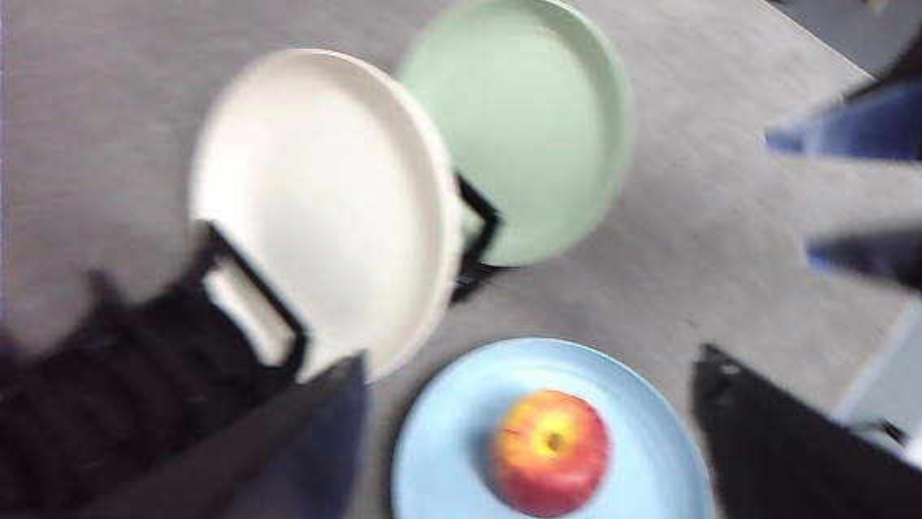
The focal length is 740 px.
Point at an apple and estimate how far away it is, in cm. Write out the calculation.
Position in the image: (550, 444)
Endpoints: (550, 391), (550, 516)
Size in pixels = 516 - 391 = 125 px
Physical size ≈ 7.1 cm
Distance = focal length × physical size / size in pixels = 740 × 7.1 / 125 = 42.0 cm
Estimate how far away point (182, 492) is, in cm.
8.4
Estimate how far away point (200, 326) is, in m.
0.469
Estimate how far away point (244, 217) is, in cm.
48.7
